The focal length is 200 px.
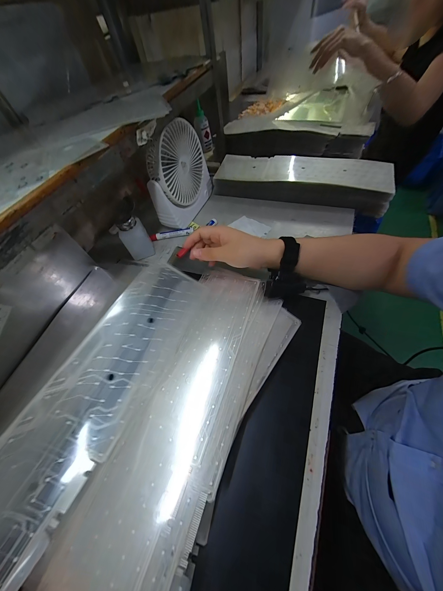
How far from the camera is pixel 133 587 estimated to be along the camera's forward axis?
0.20 meters

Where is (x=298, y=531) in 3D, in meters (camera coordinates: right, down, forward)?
(0.087, 0.269, 0.231)

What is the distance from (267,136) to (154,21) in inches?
19.30

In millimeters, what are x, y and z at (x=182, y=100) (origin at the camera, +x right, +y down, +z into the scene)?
(-72, -361, 376)

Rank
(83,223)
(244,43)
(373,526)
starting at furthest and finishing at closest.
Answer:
(244,43) → (83,223) → (373,526)

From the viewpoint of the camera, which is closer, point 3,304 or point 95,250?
point 3,304

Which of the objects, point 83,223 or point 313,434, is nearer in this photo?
point 313,434

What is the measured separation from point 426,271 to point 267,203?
0.39 m

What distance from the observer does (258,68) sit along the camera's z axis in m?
1.23

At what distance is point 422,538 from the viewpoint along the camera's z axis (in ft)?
0.78

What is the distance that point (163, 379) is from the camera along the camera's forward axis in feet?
0.95

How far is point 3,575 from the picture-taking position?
19.8cm

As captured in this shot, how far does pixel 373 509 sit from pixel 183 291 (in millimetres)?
476

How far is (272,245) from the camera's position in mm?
333

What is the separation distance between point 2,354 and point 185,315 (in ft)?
1.12

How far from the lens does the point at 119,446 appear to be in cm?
25.5

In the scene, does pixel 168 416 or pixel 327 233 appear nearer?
pixel 168 416

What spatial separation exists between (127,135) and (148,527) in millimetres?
496

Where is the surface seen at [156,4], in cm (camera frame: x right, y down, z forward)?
(-16.4, -73.0, 50.8)

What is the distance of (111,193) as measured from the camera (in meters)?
0.62

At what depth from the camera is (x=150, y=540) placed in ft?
0.69

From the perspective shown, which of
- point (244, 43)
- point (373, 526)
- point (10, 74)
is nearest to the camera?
point (373, 526)
